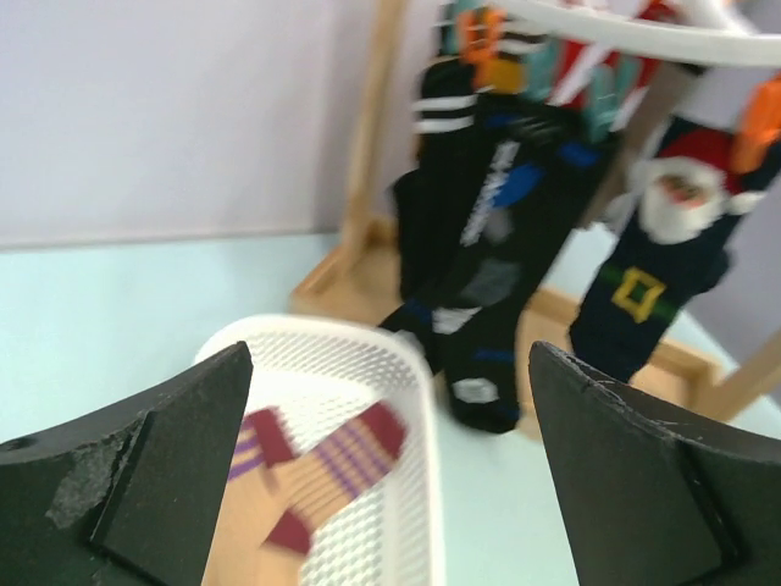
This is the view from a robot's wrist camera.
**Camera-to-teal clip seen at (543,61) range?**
The teal clip seen at (543,61) sits about 33.8 centimeters away.

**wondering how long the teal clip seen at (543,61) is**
I'd put the teal clip seen at (543,61) at 3.9 centimeters.

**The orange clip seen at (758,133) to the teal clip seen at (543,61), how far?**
roughly 15.4 centimeters

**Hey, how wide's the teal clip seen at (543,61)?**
2.1 centimeters or so.

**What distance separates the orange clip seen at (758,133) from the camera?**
Roughly 32.3 centimeters from the viewpoint.

